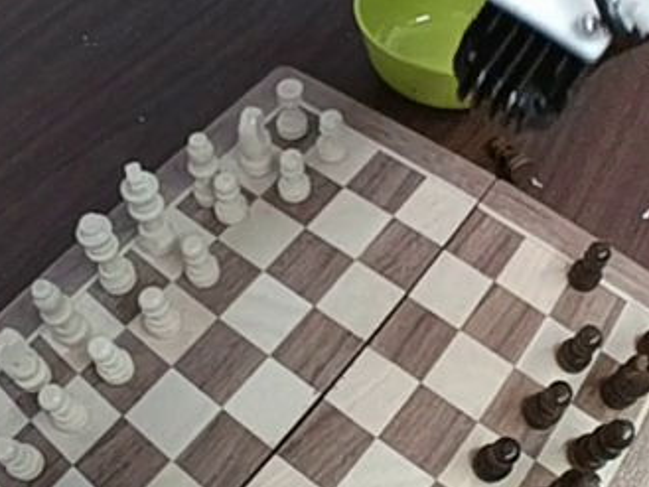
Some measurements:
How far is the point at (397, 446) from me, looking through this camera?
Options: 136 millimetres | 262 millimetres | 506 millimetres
262 millimetres

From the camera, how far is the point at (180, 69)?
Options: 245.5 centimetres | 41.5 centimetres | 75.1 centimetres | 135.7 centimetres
41.5 centimetres

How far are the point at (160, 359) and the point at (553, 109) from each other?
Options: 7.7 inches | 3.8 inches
7.7 inches

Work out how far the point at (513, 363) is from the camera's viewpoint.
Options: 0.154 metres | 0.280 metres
0.280 metres

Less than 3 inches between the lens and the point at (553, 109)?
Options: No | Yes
No

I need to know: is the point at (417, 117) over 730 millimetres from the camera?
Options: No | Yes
No

